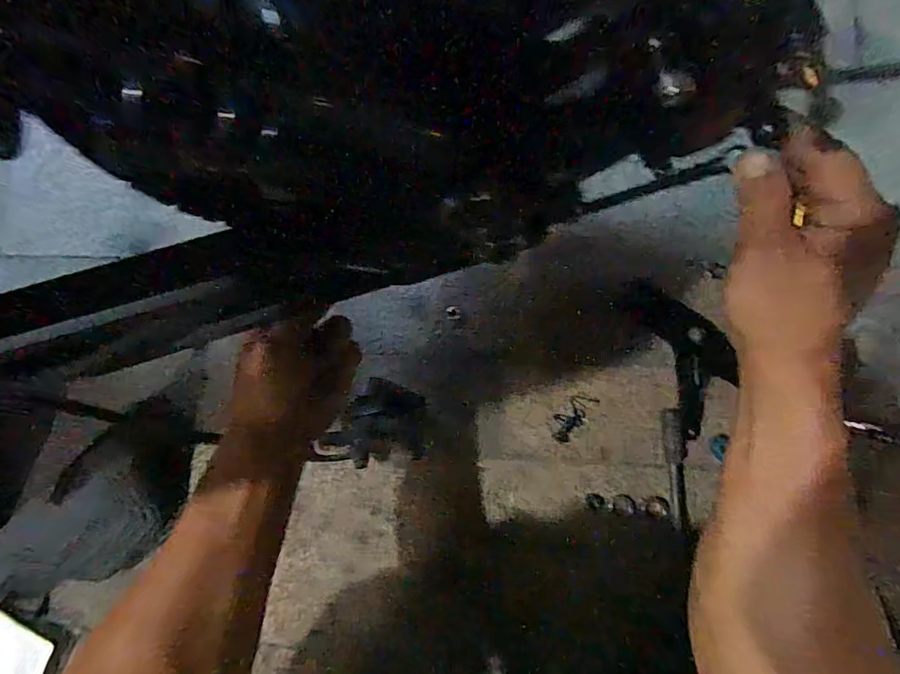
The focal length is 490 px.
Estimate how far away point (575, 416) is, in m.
0.487
